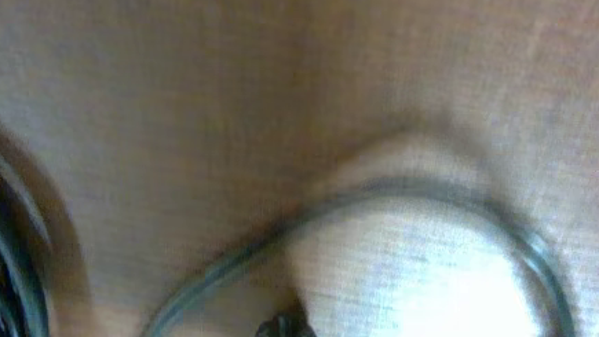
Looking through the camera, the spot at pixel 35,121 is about 82 millimetres away.
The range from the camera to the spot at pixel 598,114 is 78 millimetres.
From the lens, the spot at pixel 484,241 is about 86 millimetres away.
